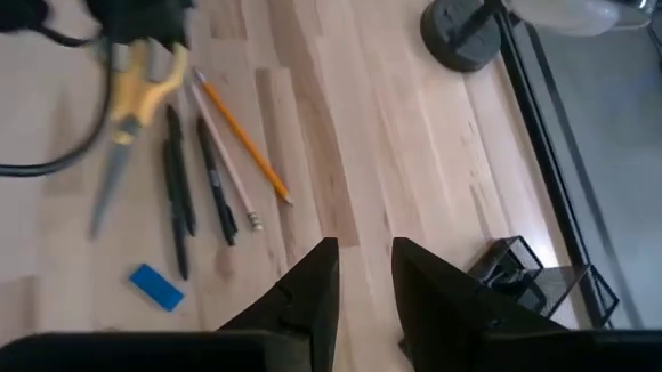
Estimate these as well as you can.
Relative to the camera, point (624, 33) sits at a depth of 2.371 m.
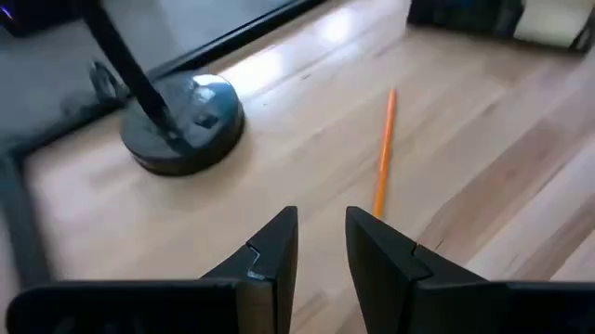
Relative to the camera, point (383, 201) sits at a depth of 0.263 m.
